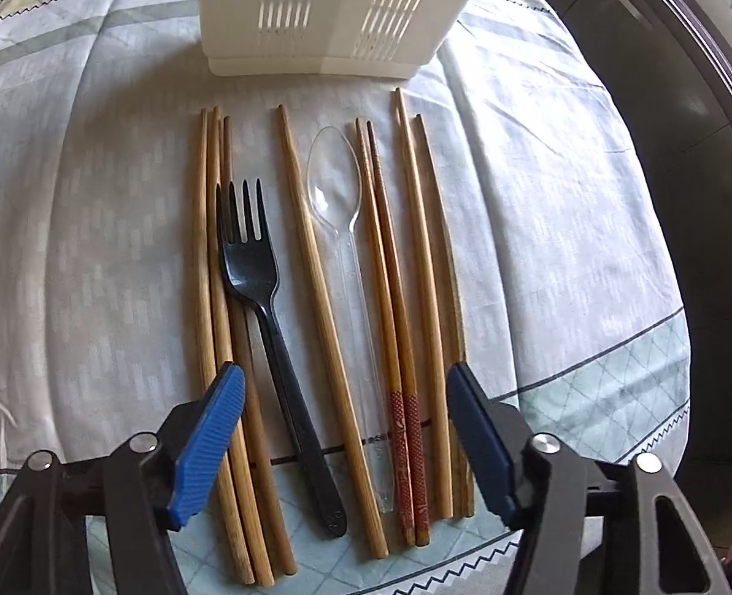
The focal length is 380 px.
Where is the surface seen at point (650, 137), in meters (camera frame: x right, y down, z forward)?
(0.635, -0.337, 0.600)

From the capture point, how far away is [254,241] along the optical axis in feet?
0.545

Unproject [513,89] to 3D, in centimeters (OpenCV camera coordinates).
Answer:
(11.6, -15.8, 24.4)

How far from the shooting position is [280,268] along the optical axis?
17.1 centimetres

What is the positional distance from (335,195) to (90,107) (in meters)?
0.158

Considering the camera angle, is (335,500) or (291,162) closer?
(335,500)

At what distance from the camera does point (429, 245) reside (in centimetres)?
19.4

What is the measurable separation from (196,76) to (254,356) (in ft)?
0.533

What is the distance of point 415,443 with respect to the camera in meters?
0.170

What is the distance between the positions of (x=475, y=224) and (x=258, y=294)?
0.125 metres

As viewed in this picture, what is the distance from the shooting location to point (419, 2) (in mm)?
146

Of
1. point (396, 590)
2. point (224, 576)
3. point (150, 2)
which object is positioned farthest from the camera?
point (150, 2)

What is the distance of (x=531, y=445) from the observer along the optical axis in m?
0.077

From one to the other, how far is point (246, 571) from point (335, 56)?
271 mm

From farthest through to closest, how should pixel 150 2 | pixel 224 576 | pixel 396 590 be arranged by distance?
pixel 150 2
pixel 396 590
pixel 224 576

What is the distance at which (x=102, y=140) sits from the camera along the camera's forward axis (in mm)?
155

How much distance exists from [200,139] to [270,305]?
0.308ft

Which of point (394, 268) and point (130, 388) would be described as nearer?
point (130, 388)

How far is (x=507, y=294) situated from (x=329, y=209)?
0.358ft

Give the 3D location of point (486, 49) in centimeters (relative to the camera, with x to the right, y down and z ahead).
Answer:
(10.2, -19.9, 24.7)

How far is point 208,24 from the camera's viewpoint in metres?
0.138

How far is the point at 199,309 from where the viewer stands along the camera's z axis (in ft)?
0.507
